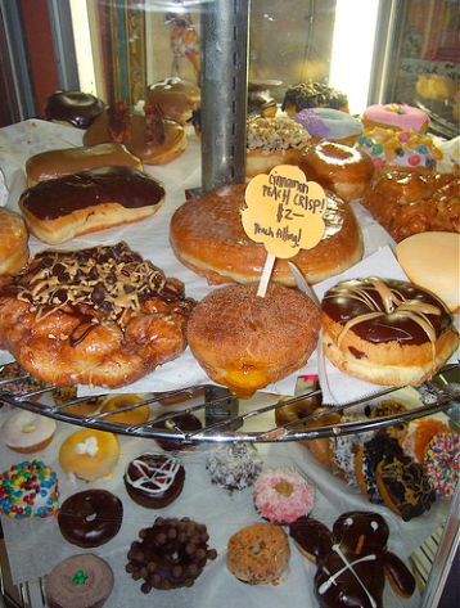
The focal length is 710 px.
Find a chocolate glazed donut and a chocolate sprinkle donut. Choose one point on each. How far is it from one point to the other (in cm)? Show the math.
Chocolate glazed donut: at (90, 518), depth: about 89.6 cm
Chocolate sprinkle donut: at (170, 554), depth: about 87.0 cm
Difference across the image: about 10.9 cm
Depth difference = 89.6 - 87.0 = 2.6 cm
Distance = sqrt(difference across the image^2 + depth difference^2) = sqrt(10.9^2 + 2.6^2) = 11.2 cm
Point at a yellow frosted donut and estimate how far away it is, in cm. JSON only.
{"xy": [89, 454], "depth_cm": 93.5}
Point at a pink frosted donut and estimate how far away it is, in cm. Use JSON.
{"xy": [283, 495], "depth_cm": 89.1}
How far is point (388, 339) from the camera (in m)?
0.665
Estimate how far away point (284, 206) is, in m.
0.669
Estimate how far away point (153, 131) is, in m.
1.163
